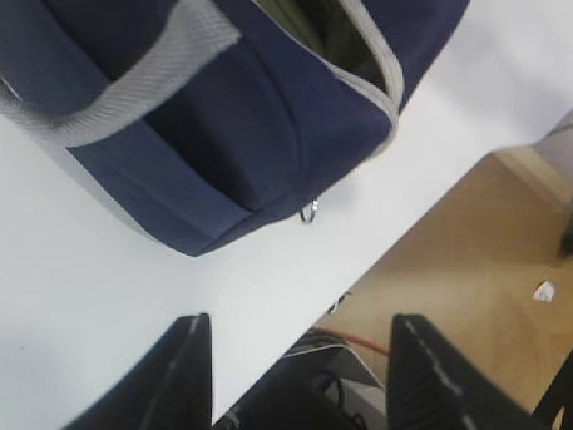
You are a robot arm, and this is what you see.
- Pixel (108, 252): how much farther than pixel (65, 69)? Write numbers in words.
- Ten centimetres.
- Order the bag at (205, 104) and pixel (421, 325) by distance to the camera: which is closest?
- Pixel (421, 325).
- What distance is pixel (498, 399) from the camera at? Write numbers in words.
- Nine centimetres.
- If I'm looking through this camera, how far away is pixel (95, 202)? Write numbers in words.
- Thirty-eight centimetres.
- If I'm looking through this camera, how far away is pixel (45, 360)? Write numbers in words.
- Thirty-six centimetres.
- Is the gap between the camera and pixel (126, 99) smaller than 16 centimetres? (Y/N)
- N.
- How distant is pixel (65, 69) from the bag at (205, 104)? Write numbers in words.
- Eight centimetres.
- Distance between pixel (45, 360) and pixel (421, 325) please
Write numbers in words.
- Thirty-one centimetres.
